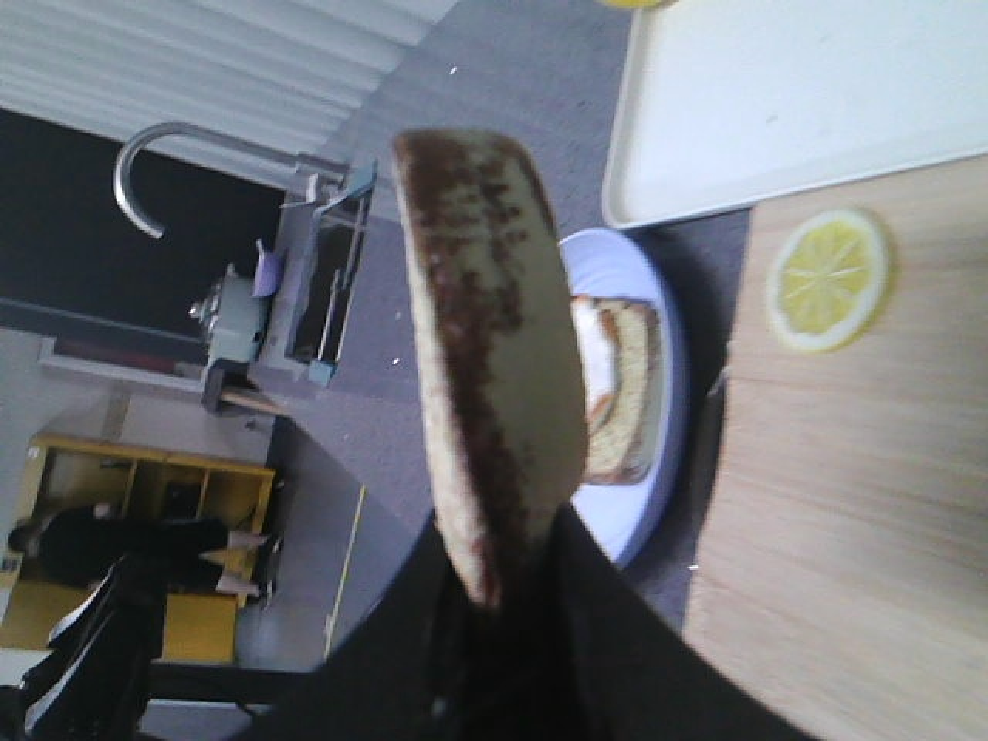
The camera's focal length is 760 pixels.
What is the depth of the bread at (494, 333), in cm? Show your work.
Physical span ≈ 5.9 cm
Opposite edges: (473, 132), (522, 588)
Span in pixels = √((522 - 473)² + (588 - 132)²) = 459 px
Depth = focal length × physical span / span in pixels = 760 × 5.9 / 459 = 9.8 cm
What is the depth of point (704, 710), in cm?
6.3
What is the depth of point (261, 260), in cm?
201.4
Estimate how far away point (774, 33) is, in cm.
38.9
